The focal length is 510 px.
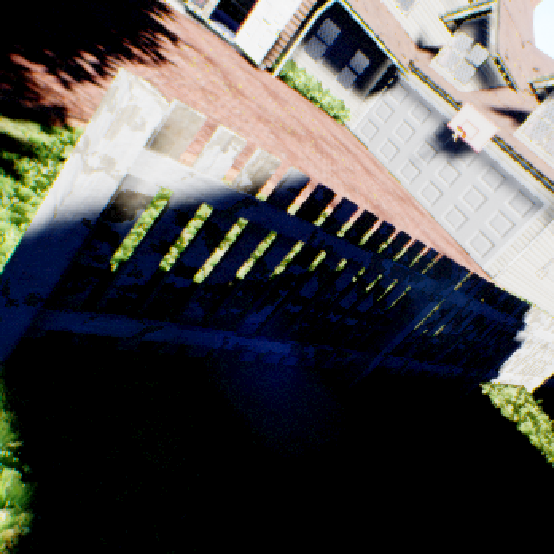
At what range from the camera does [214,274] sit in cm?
261

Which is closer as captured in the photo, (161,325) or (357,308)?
(161,325)

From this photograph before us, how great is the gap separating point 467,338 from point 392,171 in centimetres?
1626

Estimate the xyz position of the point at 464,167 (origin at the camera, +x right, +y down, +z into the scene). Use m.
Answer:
(6.83, -3.96, 18.10)

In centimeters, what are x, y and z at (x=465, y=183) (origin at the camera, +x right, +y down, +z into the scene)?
(684, -337, 1793)

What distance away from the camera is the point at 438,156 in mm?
18927

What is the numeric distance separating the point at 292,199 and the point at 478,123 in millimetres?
17309

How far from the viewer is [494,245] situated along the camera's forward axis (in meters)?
16.7

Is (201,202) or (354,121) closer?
(201,202)

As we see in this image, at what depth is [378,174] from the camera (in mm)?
17753

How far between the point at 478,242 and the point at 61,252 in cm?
1701

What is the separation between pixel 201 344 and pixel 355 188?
1040 centimetres

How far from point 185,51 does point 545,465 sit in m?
10.9

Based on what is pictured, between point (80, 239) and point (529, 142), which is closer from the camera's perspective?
point (80, 239)

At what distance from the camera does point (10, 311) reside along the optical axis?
6.95ft

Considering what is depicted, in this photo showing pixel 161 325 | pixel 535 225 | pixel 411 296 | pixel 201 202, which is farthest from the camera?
pixel 535 225

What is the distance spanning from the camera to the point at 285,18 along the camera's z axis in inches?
628

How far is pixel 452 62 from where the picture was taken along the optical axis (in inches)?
812

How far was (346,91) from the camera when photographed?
21.3 m

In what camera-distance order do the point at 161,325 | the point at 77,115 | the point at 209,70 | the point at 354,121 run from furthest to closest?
the point at 354,121 > the point at 209,70 > the point at 77,115 > the point at 161,325

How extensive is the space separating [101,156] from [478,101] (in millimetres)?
19682

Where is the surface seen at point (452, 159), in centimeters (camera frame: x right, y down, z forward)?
(653, -431, 1849)

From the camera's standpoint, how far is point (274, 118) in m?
12.8
